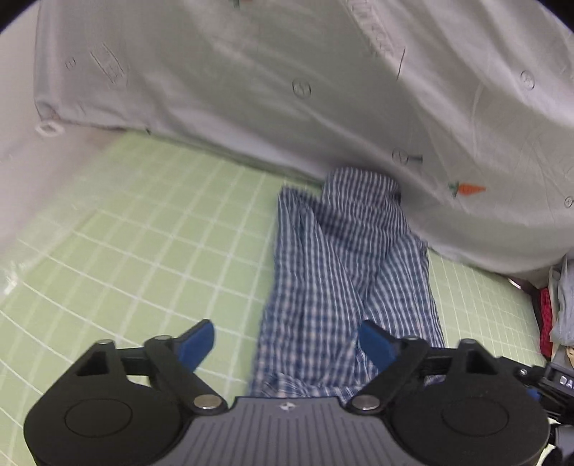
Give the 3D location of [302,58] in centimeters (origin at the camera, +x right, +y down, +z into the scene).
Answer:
(2.5, -28.0, 29.6)

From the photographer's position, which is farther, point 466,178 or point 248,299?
point 466,178

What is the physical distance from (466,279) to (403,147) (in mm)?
335

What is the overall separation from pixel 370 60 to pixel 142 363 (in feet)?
1.260

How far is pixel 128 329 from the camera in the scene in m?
0.231

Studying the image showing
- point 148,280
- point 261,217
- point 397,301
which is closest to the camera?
point 148,280

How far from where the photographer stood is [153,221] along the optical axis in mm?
322

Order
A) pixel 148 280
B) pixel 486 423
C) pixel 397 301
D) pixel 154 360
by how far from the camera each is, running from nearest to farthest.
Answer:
pixel 486 423 < pixel 154 360 < pixel 148 280 < pixel 397 301

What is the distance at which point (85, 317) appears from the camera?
0.713 ft

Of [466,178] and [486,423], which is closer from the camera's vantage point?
[486,423]

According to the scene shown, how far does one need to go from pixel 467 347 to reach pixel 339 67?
1.184ft

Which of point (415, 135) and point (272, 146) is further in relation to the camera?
point (272, 146)

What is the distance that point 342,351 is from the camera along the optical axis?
0.261m

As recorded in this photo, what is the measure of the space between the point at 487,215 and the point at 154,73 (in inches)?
26.13

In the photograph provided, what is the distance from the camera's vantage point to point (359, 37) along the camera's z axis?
243mm

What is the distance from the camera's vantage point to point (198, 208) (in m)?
0.361

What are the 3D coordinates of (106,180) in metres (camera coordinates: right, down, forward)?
(-0.276, -0.123, 0.337)

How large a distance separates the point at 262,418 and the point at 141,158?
0.463 m

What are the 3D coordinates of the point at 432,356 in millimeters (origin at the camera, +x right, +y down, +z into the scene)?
(55, 36, 84)

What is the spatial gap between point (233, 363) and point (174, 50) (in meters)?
0.474

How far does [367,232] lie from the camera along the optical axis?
389 mm

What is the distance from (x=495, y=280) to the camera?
1.799ft

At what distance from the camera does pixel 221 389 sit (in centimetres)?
22.9
